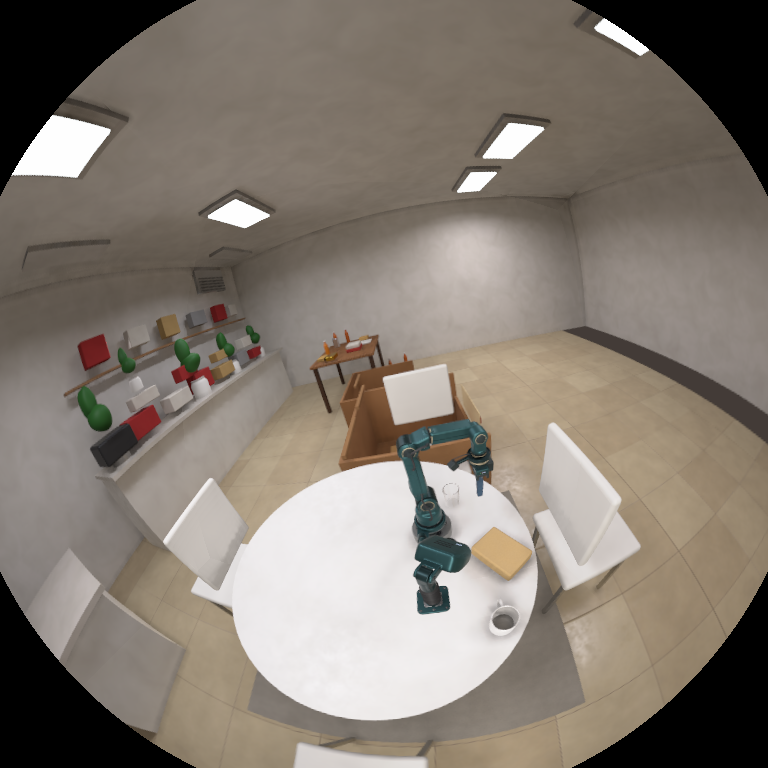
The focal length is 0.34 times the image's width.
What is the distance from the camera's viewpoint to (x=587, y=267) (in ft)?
13.340

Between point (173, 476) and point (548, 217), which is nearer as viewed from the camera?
point (173, 476)

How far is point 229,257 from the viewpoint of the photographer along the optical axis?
3782mm

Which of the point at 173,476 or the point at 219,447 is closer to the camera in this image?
the point at 173,476

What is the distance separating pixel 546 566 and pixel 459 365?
12.021 ft

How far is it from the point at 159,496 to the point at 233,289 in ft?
14.844

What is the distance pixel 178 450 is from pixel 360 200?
4252 millimetres

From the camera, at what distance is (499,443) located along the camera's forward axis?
2.259 metres

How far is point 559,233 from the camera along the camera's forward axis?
4065mm

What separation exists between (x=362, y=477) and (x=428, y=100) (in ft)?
8.942

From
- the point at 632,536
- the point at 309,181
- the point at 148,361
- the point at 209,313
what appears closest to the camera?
the point at 632,536

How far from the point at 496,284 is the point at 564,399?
305.0 centimetres

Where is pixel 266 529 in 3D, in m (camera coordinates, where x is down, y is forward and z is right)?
(0.699, 1.012, -0.565)

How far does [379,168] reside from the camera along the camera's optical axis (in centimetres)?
232.6

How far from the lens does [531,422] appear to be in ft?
7.830

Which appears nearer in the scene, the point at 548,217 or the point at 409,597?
the point at 409,597

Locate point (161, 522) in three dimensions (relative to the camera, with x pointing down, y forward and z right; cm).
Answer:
(135.8, 158.7, -218.1)

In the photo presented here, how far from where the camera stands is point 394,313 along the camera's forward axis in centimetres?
497.5

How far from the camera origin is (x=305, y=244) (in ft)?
14.703

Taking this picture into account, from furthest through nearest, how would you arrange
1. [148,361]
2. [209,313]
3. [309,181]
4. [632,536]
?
[209,313] > [148,361] > [309,181] > [632,536]

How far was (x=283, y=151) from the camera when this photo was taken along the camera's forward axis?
1.472 metres

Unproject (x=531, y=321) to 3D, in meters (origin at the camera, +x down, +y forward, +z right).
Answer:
(-1.363, 4.874, 3.217)

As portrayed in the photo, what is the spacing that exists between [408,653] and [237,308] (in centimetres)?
597.3
